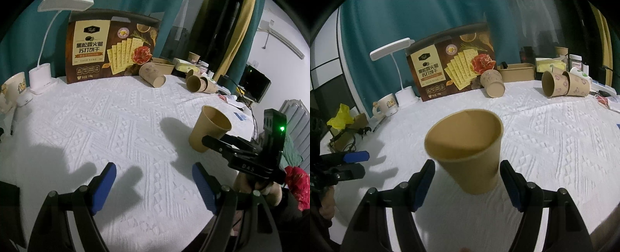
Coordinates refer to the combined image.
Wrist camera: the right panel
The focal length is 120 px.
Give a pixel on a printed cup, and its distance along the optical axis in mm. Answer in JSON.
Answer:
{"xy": [493, 83], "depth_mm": 314}

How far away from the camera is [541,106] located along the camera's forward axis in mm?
239

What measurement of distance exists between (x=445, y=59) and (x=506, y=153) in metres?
0.393

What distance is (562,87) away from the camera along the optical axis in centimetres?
22.5

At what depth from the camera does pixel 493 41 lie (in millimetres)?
412

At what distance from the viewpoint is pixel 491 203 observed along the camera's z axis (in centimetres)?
11.8

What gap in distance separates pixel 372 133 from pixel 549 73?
657mm

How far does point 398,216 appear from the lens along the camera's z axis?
0.045 m

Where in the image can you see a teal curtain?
[378,29]

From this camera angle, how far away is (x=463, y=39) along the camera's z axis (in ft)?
1.102

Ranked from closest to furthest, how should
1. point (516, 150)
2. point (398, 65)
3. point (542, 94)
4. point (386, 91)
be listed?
1. point (516, 150)
2. point (542, 94)
3. point (398, 65)
4. point (386, 91)

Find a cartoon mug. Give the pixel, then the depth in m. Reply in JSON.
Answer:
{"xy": [387, 105], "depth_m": 0.485}

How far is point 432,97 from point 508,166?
0.457m

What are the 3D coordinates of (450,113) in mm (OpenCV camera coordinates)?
(-45, -46, 330)

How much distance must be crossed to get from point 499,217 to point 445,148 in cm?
10.0

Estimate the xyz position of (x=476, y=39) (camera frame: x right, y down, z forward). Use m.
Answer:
(0.033, -0.320, 0.335)

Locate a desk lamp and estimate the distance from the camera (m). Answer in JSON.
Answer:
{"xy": [390, 49], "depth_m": 0.288}

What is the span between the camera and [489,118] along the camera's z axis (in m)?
0.118

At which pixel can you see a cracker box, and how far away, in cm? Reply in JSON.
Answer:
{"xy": [453, 68], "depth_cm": 40.4}

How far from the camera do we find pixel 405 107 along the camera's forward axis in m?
0.502

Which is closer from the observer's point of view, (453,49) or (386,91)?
(453,49)

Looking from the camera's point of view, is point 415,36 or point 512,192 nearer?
point 512,192
